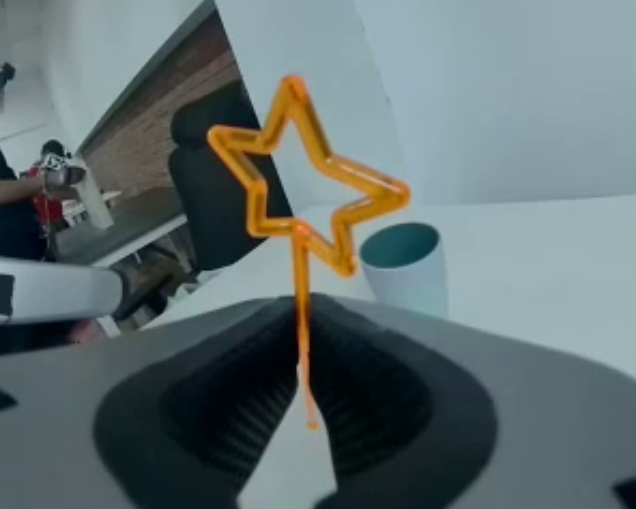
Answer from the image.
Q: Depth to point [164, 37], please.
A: About 951 millimetres.
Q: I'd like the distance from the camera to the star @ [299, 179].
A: About 798 millimetres.
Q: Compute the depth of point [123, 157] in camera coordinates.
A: About 2528 millimetres.
